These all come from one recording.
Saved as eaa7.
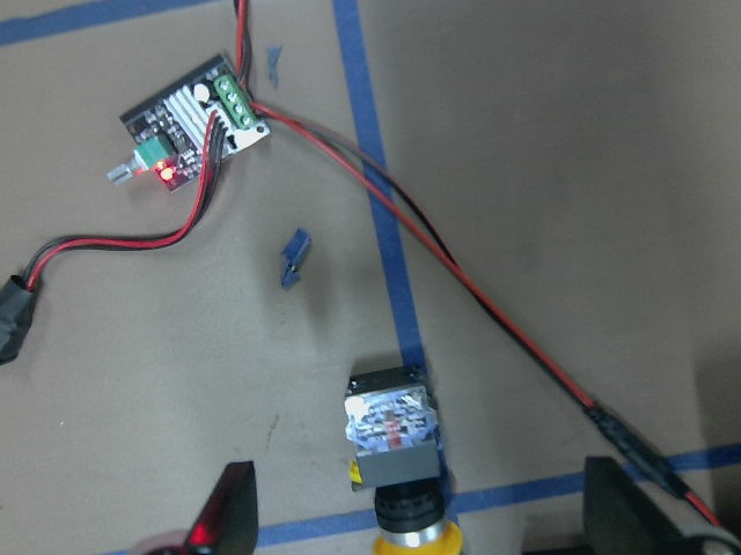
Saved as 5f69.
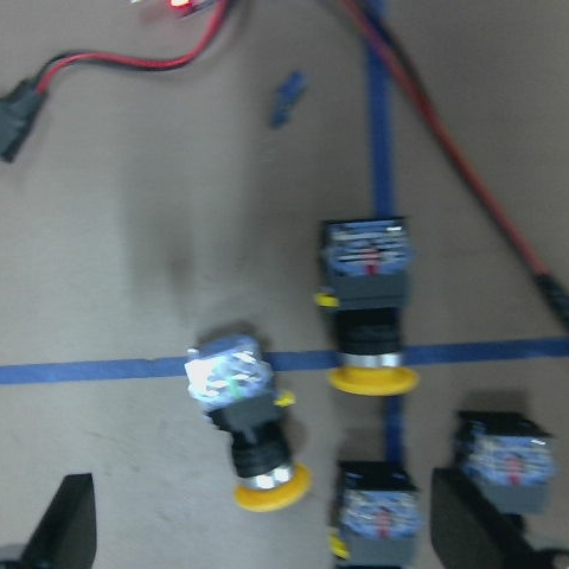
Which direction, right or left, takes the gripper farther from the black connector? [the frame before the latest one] right
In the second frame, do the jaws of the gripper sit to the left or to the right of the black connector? right
